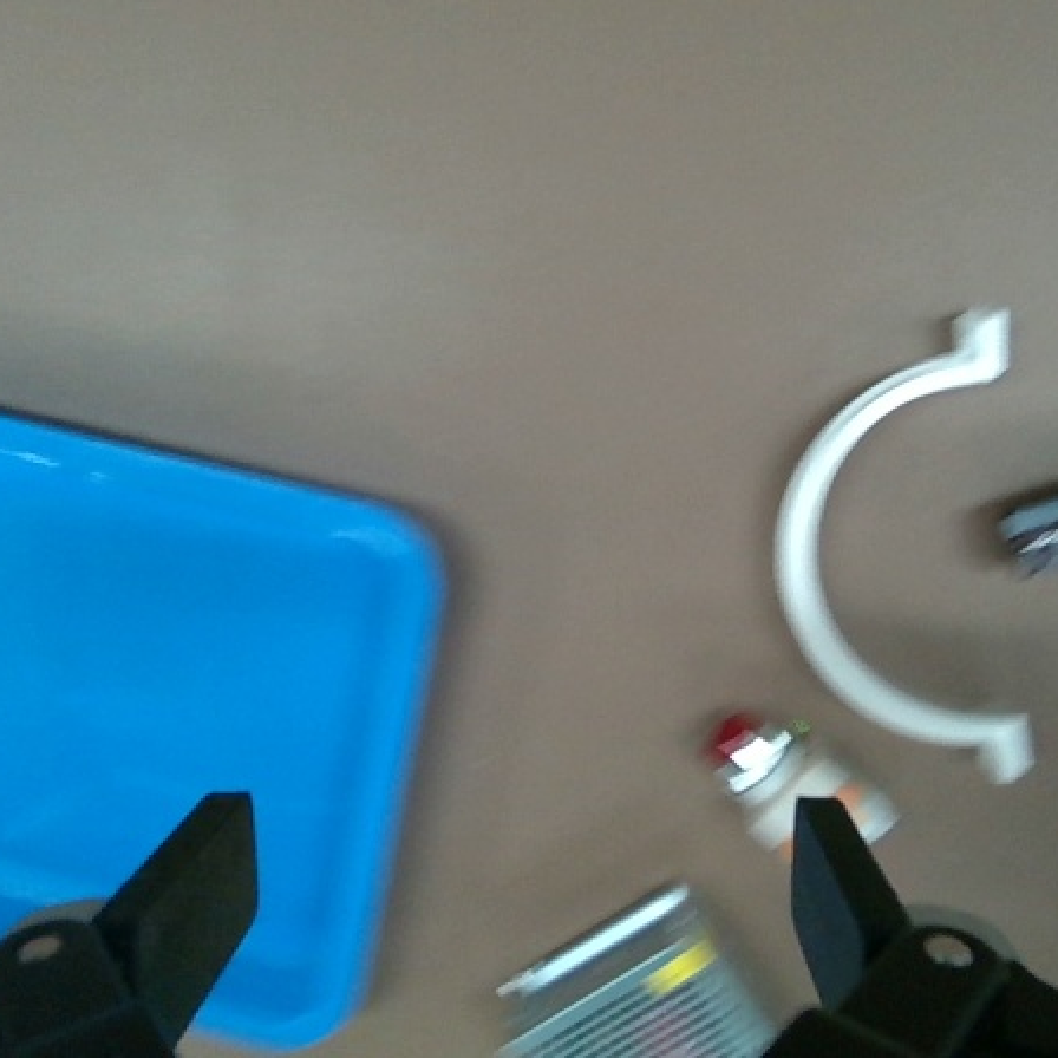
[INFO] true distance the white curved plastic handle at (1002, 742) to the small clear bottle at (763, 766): 10.1 centimetres
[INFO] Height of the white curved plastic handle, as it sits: 2.7 centimetres
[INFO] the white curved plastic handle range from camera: 38.5 centimetres
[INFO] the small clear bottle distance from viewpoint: 38.9 centimetres
